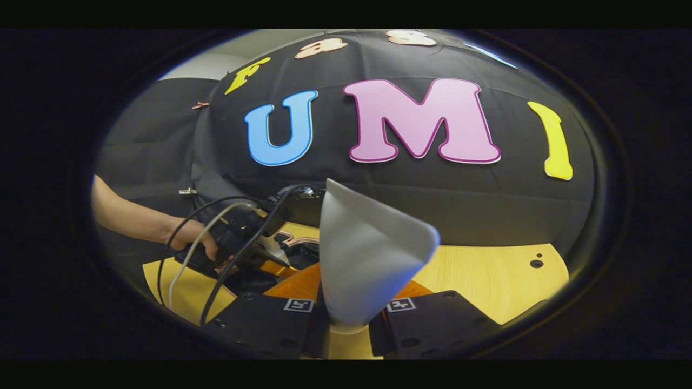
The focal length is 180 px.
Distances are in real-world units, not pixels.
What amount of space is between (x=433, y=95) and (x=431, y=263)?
486 mm

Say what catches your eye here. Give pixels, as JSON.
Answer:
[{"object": "tube", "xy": [367, 254]}]

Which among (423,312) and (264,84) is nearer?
(423,312)

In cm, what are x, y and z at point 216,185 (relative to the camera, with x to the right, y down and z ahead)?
(-61.2, -7.4, 63.1)

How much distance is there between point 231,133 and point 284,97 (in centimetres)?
27.8

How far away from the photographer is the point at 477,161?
30.5cm

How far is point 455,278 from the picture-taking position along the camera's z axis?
0.297 meters

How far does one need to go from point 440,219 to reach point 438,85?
405mm

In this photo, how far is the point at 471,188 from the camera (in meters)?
0.334

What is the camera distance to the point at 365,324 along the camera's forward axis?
2.76 inches

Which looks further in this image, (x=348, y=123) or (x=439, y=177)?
(x=348, y=123)

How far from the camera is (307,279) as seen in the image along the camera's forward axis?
10.7 centimetres

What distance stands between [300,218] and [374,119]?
0.501 metres

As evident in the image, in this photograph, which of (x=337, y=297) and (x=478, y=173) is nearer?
(x=337, y=297)

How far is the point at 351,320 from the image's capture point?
0.226 ft

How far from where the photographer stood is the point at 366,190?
1.515 ft

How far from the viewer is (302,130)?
48.2 cm

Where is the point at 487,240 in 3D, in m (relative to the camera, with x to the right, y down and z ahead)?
(0.407, 0.135, 0.356)
